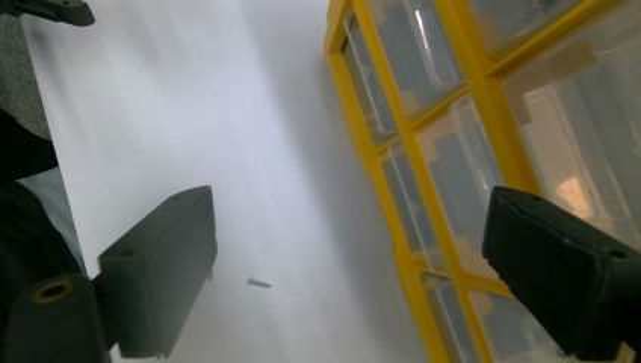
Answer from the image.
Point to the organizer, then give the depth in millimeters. x=483, y=97, 164 millimetres
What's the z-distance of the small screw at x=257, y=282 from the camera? 338 millimetres
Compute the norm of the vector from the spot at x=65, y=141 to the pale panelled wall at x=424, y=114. not found
